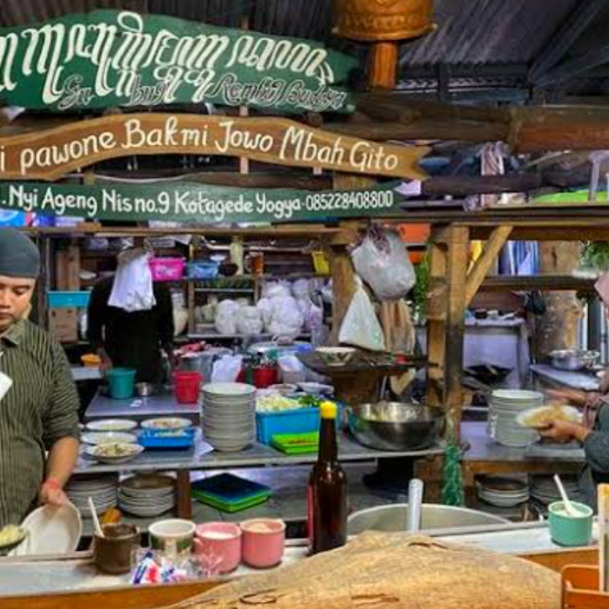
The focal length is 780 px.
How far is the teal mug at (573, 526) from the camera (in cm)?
215.2
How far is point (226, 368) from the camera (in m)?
7.363
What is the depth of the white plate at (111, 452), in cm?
435.2
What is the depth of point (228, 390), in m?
4.613
